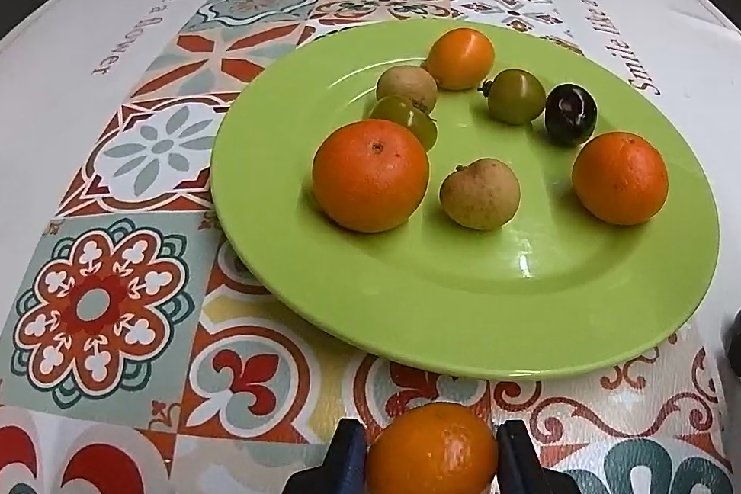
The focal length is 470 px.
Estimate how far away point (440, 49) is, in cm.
20.7
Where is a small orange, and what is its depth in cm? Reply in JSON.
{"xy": [433, 461], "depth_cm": 10.8}
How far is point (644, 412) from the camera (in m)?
0.150
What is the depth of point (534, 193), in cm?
19.0
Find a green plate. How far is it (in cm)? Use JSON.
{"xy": [589, 322], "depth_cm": 14.5}
